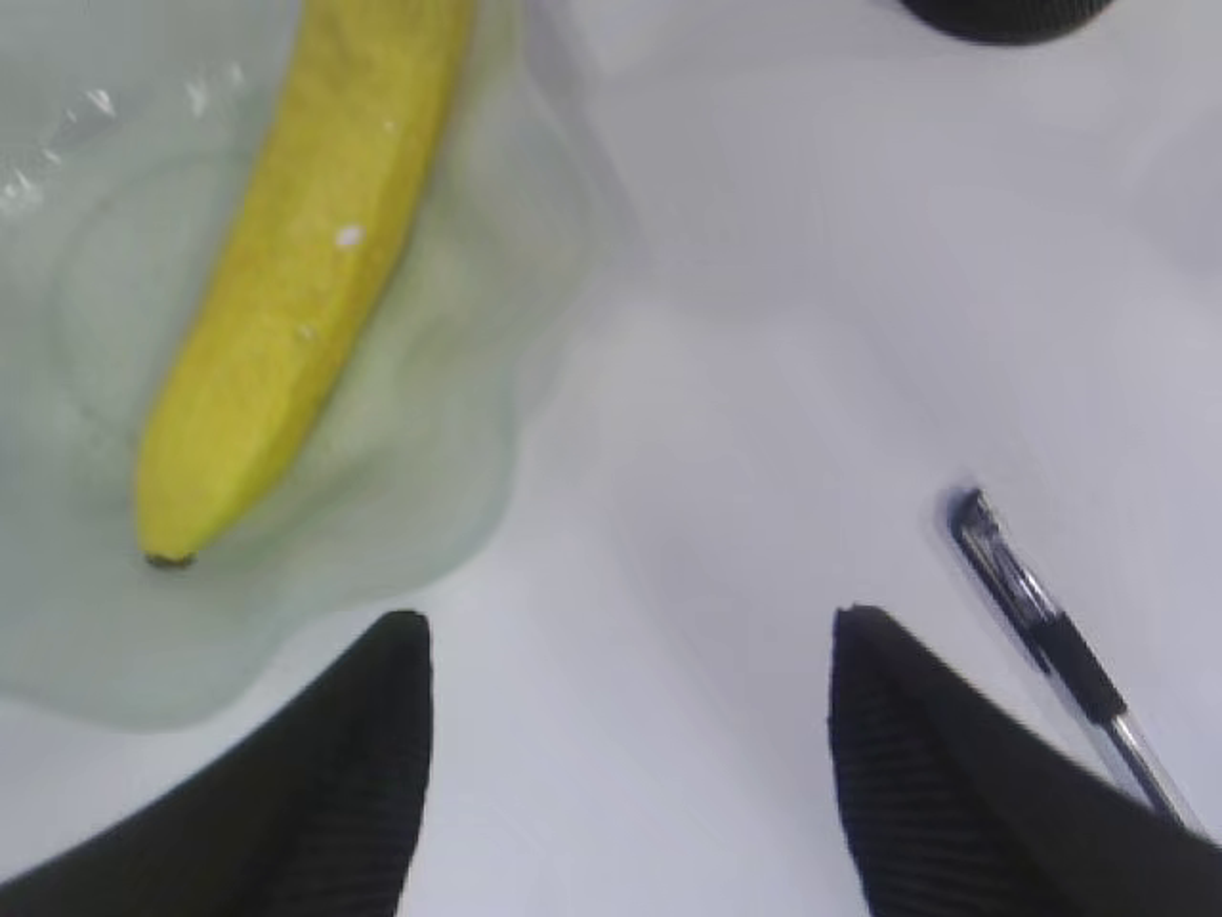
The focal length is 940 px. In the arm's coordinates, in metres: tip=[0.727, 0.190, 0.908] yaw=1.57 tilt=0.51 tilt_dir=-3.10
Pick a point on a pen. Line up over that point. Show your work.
Pen: pixel (1037, 619)
Where the gripper would land: (635, 616)
Error right in the image ≈ 0.104 m
Error up in the image ≈ 0.000 m
Image right, in the arm's axes = (cos(yaw), sin(yaw)) = (cos(1.57), sin(1.57)) = (0.001, 1.000)
Image up, in the arm's axes = (-sin(yaw), cos(yaw)) = (-1.000, 0.001)
Move = error right × image right + error up × image up = 0.104 × (0.001, 1.000) + 0.000 × (-1.000, 0.001) = (0.000, 0.104) m
Goal = tip + move = (0.727, 0.190) + (0.000, 0.104) = (0.727, 0.294) m
Length of the move = √(0.000² + 0.104²) = 0.104 m
Lined up before the move (within 0.02 m)? 0.104 ≥ 0.02, so no
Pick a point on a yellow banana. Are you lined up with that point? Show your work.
Yellow banana: pixel (333, 195)
Where the gripper would land: (635, 616)
Error right in the image ≈ -0.072 m
Error up in the image ≈ 0.100 m
Image right, in the arm's axes = (cos(yaw), sin(yaw)) = (cos(1.57), sin(1.57)) = (0.001, 1.000)
Image up, in the arm's axes = (-sin(yaw), cos(yaw)) = (-1.000, 0.001)
Move = error right × image right + error up × image up = -0.072 × (0.001, 1.000) + 0.100 × (-1.000, 0.001) = (-0.100, -0.072) m
Goal = tip + move = (0.727, 0.190) + (-0.100, -0.072) = (0.627, 0.118) m
Length of the move = √((-0.100)² + (-0.072)²) = 0.123 m
Lined up (within 0.02 m)? 0.123 ≥ 0.02, so no
